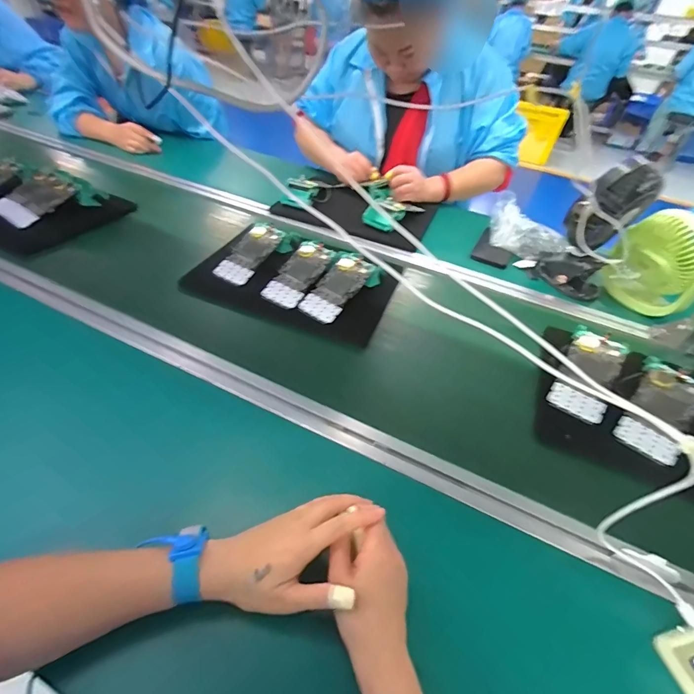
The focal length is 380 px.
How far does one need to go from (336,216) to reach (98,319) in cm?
56.6

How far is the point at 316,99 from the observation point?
1.050 metres

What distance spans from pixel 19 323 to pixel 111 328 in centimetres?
21.3

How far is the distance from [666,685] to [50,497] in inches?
43.99

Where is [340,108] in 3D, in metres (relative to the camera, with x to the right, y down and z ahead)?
(-0.017, -0.643, 1.028)

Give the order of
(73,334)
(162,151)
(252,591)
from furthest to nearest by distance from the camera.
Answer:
(162,151)
(73,334)
(252,591)

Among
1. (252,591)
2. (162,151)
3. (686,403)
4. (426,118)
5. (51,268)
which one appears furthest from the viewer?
(162,151)

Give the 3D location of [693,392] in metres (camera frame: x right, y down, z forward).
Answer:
(0.472, 0.062, 0.519)

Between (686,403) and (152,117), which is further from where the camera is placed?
(152,117)

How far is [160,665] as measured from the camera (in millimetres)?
318

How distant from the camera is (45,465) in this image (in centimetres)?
84.9

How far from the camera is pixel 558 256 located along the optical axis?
793mm

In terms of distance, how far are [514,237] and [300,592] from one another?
770 millimetres

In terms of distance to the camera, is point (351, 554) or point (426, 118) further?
point (426, 118)

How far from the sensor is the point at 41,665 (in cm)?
29.2

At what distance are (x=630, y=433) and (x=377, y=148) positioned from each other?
86.0cm

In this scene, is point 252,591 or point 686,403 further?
point 686,403

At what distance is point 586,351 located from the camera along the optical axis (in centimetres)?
57.0

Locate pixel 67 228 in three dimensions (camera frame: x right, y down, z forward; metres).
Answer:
(-0.573, -0.242, 0.782)

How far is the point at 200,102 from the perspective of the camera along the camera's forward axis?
1.149 meters

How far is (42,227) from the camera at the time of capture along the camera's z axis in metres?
0.758

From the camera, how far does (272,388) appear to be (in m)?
0.523

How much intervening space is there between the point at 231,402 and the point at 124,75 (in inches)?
42.27
